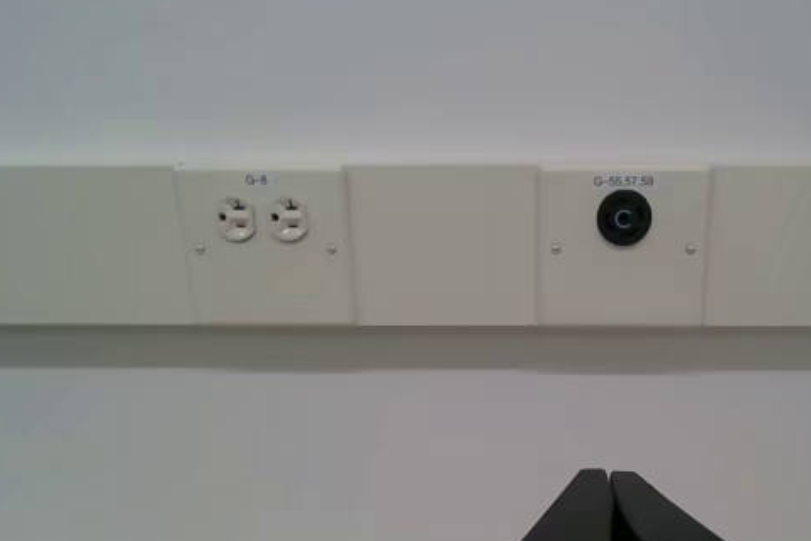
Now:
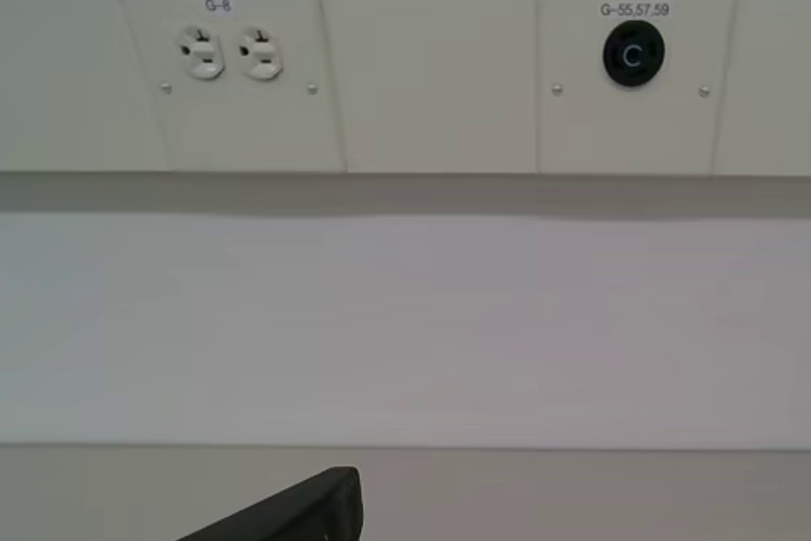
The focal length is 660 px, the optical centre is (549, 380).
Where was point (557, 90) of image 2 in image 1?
[555, 250]
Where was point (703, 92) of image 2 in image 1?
[689, 250]
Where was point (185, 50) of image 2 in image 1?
[222, 216]
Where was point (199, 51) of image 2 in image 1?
[234, 218]
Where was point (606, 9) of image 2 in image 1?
[598, 181]
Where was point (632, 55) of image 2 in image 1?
[622, 218]
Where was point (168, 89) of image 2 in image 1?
[202, 250]
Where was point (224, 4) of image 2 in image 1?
[262, 179]
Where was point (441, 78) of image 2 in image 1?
[451, 240]
